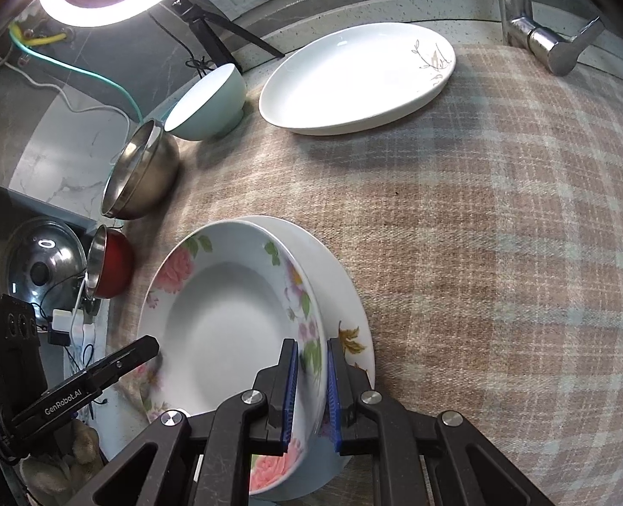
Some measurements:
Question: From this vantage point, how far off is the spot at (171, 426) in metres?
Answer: 0.056 metres

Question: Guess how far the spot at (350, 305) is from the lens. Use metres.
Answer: 0.128 metres

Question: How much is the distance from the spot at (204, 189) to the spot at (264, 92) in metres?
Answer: 0.120 metres

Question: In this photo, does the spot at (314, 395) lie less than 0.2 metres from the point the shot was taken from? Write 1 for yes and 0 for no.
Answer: 1

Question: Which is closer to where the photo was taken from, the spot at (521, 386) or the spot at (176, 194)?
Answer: the spot at (521, 386)

